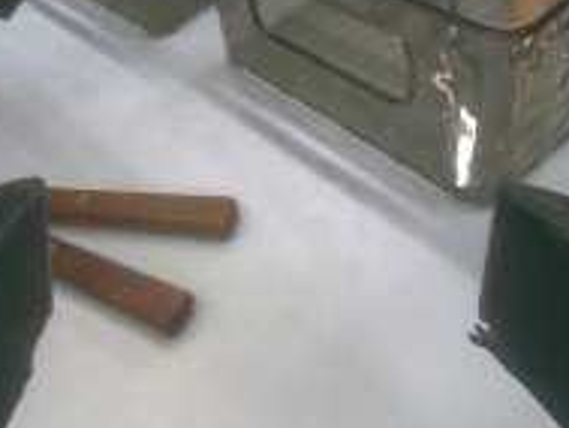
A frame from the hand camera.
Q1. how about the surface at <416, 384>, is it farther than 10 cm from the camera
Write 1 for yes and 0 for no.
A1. 1

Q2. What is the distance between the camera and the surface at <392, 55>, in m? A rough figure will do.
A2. Estimated at 0.30 m.

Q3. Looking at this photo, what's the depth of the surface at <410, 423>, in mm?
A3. That's 198 mm.

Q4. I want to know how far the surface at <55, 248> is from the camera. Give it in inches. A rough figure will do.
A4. Approximately 9 in.

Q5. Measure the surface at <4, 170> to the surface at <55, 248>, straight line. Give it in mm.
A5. The distance is about 69 mm.

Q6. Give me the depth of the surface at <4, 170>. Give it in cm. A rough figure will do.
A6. It's about 28 cm away.

